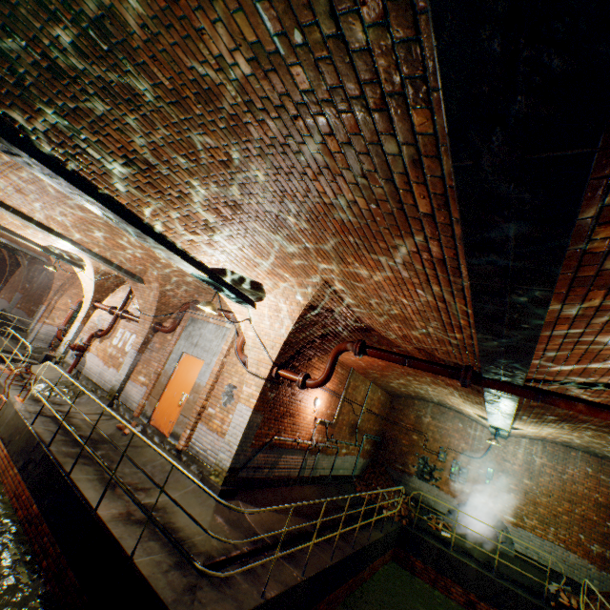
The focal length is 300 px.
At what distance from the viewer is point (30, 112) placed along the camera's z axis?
3.14 metres

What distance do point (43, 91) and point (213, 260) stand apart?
2923 millimetres

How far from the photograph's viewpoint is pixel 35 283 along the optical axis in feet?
60.9

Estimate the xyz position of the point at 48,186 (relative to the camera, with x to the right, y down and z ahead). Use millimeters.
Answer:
(-4925, -2275, 5848)

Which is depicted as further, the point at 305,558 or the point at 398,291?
the point at 305,558

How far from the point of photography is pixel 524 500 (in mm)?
11477

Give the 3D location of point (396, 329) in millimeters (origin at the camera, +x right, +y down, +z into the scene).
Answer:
(1781, 471, 5906)

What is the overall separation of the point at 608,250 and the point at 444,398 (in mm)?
10992

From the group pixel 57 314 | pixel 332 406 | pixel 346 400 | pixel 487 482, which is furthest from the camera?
pixel 57 314

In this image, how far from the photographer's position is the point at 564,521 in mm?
10766

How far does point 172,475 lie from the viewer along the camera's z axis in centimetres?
681

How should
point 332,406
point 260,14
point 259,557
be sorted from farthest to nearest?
point 332,406 > point 259,557 > point 260,14

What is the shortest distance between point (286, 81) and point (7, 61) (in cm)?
272

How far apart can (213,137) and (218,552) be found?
20.0ft

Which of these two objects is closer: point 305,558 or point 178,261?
point 178,261

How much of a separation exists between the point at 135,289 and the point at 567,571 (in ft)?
57.2

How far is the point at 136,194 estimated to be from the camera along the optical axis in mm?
4070

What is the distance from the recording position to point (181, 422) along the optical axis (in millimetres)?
7852

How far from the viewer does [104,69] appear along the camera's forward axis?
2.50 m

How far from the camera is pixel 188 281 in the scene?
9.05 meters

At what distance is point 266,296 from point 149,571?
4.65 metres

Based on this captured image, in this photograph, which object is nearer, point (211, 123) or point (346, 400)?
point (211, 123)

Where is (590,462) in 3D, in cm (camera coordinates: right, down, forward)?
(1036, 573, 1107)
